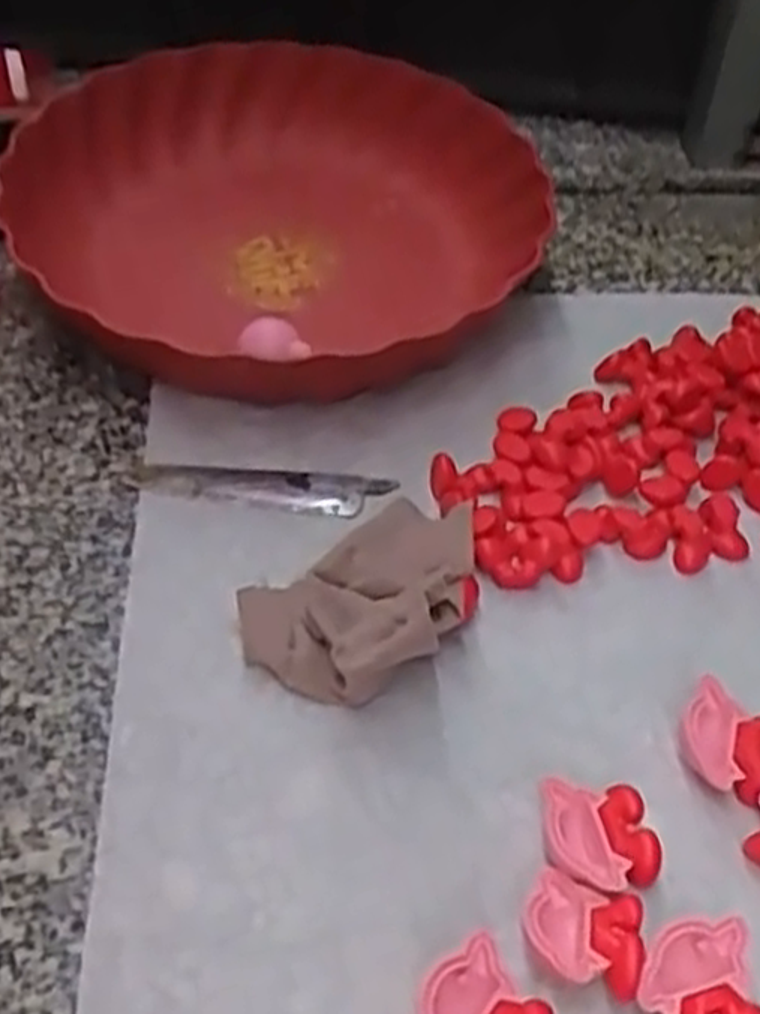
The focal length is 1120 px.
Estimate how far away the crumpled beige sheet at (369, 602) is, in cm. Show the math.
Opposite edges: (245, 659), (472, 526)
True span ≈ 9.2 cm
Span in pixels = √((472 - 245)² + (659 - 526)²) = 263 px
Depth = focal length × true span / span in pixels = 1120 × 9.2 / 263 = 39.2 cm
